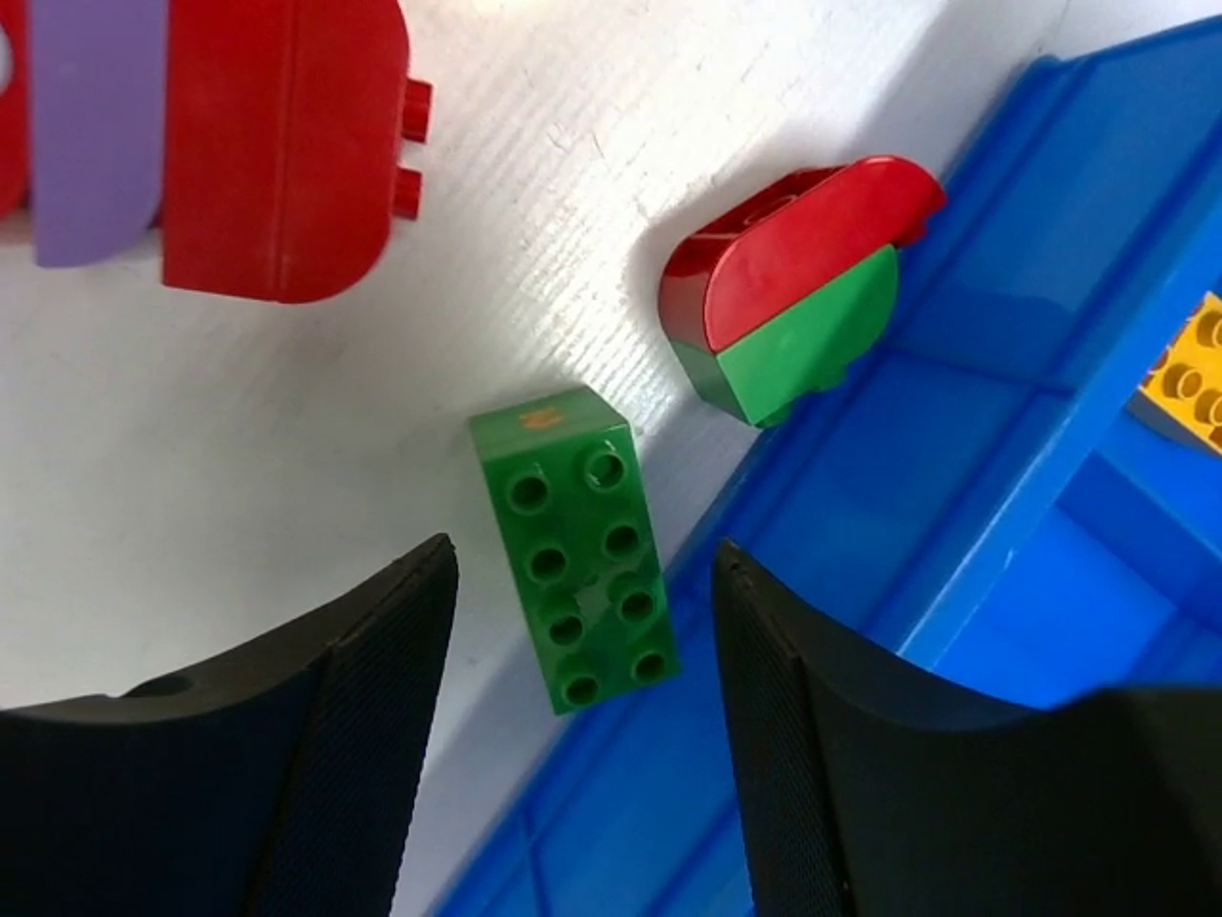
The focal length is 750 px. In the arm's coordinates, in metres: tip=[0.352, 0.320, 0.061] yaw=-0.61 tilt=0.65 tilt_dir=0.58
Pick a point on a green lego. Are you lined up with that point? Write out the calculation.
Green lego: pixel (558, 457)
Where the gripper would land if it went straight down: (571, 539)
Gap right in the picture ≈ -0.003 m
Gap up in the picture ≈ 0.018 m
Picture right, in the arm's axes = (cos(yaw), sin(yaw)) = (cos(-0.61), sin(-0.61)) = (0.820, -0.573)
Picture up, in the arm's axes = (-sin(yaw), cos(yaw)) = (0.573, 0.820)
Move = gap right × picture right + gap up × picture up = -0.003 × (0.820, -0.573) + 0.018 × (0.573, 0.820) = (0.008, 0.016) m
Target = tip + move = (0.352, 0.320) + (0.008, 0.016) = (0.360, 0.336) m
Distance to move = √(0.008² + 0.016²) = 0.018 m
Lined up (within 0.02 m)? 0.018 < 0.02, so yes
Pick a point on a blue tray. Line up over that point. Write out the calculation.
Blue tray: pixel (969, 505)
Where the gripper would land if it went straight down: (571, 539)
Gap right in the picture ≈ 0.066 m
Gap up in the picture ≈ 0.014 m
Picture right, in the arm's axes = (cos(yaw), sin(yaw)) = (cos(-0.61), sin(-0.61)) = (0.820, -0.573)
Picture up, in the arm's axes = (-sin(yaw), cos(yaw)) = (0.573, 0.820)
Move = gap right × picture right + gap up × picture up = 0.066 × (0.820, -0.573) + 0.014 × (0.573, 0.820) = (0.062, -0.026) m
Target = tip + move = (0.352, 0.320) + (0.062, -0.026) = (0.414, 0.294) m
Distance to move = √(0.062² + (-0.026)²) = 0.067 m
Lined up before the move (within 0.02 m)? 0.067 ≥ 0.02, so no
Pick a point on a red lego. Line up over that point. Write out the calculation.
Red lego: pixel (808, 228)
Where the gripper would land if it went straight down: (571, 539)
Gap right in the picture ≈ 0.054 m
Gap up in the picture ≈ 0.063 m
Picture right, in the arm's axes = (cos(yaw), sin(yaw)) = (cos(-0.61), sin(-0.61)) = (0.820, -0.573)
Picture up, in the arm's axes = (-sin(yaw), cos(yaw)) = (0.573, 0.820)
Move = gap right × picture right + gap up × picture up = 0.054 × (0.820, -0.573) + 0.063 × (0.573, 0.820) = (0.080, 0.021) m
Target = tip + move = (0.352, 0.320) + (0.080, 0.021) = (0.432, 0.341) m
Distance to move = √(0.080² + 0.021²) = 0.083 m
Lined up before the move (within 0.02 m)? 0.083 ≥ 0.02, so no
